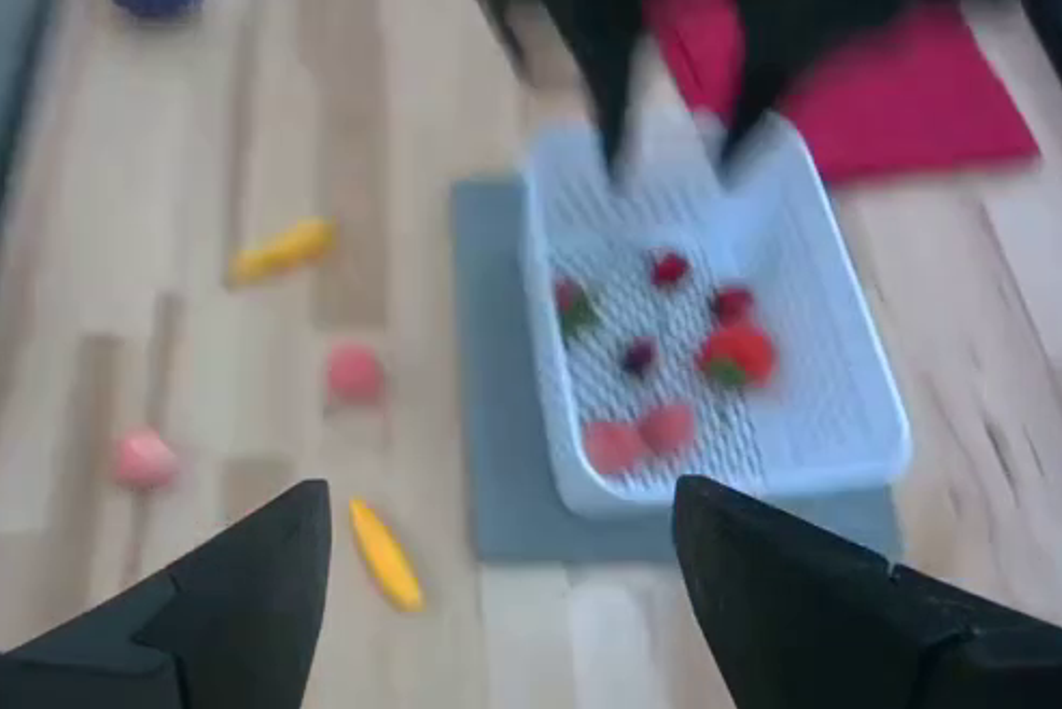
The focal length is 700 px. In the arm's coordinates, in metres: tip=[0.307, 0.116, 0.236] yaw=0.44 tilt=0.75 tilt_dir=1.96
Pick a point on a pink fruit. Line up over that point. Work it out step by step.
Pink fruit: at (666, 423)
Spot straight below the gripper: (433, 618)
Error right in the picture ≈ 0.120 m
Error up in the picture ≈ 0.095 m
Picture right, in the arm's axes = (cos(yaw), sin(yaw)) = (cos(0.44), sin(0.44)) = (0.905, 0.426)
Picture up, in the arm's axes = (-sin(yaw), cos(yaw)) = (-0.426, 0.905)
Move = error right × picture right + error up × picture up = 0.120 × (0.905, 0.426) + 0.095 × (-0.426, 0.905) = (0.068, 0.137) m
Goal = tip + move = (0.307, 0.116) + (0.068, 0.137) = (0.375, 0.253) m
Length of the move = √(0.068² + 0.137²) = 0.153 m
Lined up to begin with (within 0.02 m)? 0.153 ≥ 0.02, so no
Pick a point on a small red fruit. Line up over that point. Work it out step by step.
Small red fruit: at (673, 268)
Spot straight below the gripper: (433, 618)
Error right in the picture ≈ 0.136 m
Error up in the picture ≈ 0.190 m
Picture right, in the arm's axes = (cos(yaw), sin(yaw)) = (cos(0.44), sin(0.44)) = (0.905, 0.426)
Picture up, in the arm's axes = (-sin(yaw), cos(yaw)) = (-0.426, 0.905)
Move = error right × picture right + error up × picture up = 0.136 × (0.905, 0.426) + 0.190 × (-0.426, 0.905) = (0.042, 0.230) m
Goal = tip + move = (0.307, 0.116) + (0.042, 0.230) = (0.349, 0.346) m
Length of the move = √(0.042² + 0.230²) = 0.234 m
Lined up to begin with (within 0.02 m)? 0.234 ≥ 0.02, so no
